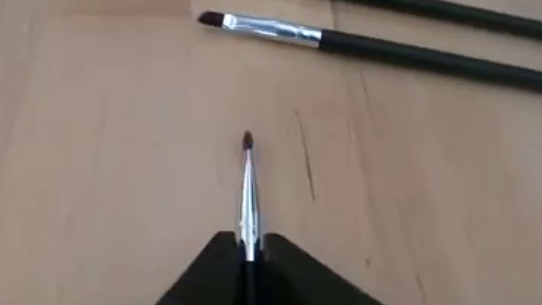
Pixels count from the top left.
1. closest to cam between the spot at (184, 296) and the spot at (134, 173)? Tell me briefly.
The spot at (184, 296).
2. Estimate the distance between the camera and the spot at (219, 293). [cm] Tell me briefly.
Approximately 7.3 cm.
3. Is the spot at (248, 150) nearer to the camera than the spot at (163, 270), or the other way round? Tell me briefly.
The spot at (163, 270).
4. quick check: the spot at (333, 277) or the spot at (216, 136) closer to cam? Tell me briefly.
The spot at (333, 277) is closest.
